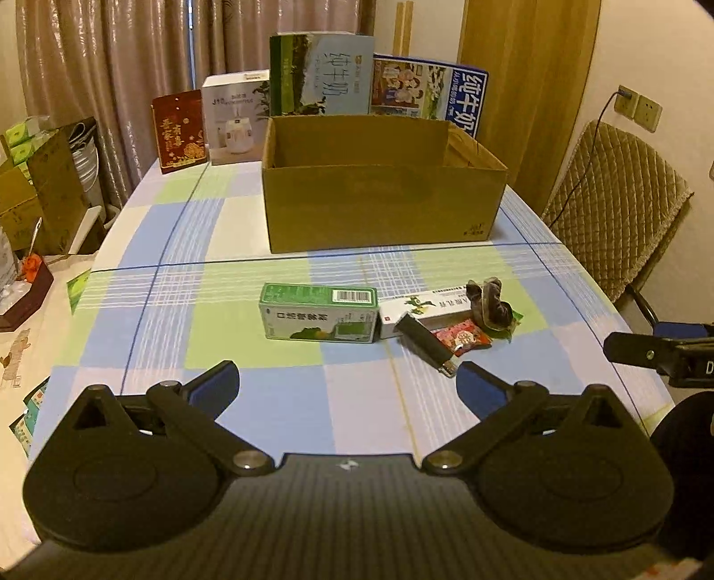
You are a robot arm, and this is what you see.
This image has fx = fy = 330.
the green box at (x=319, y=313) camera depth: 32.5 cm
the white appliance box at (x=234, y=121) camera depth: 59.1 cm
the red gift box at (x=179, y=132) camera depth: 57.8 cm
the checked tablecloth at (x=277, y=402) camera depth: 29.9 cm
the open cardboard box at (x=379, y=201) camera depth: 42.1 cm
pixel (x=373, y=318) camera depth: 33.0 cm
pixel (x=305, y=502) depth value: 4.9 cm
